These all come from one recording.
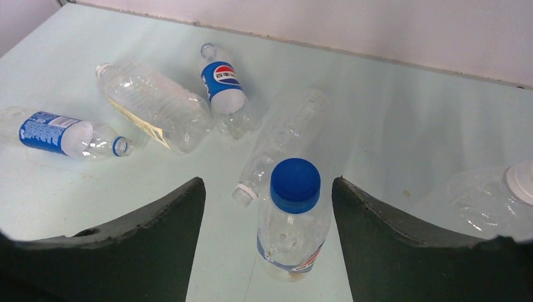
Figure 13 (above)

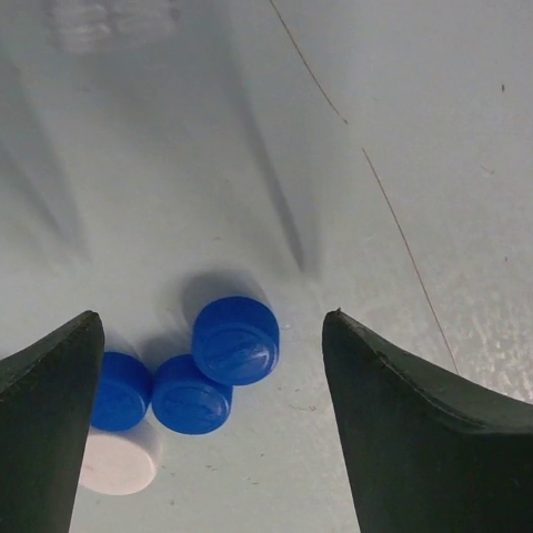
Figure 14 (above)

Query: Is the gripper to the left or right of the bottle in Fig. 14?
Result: Right
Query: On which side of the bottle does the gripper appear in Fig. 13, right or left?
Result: Right
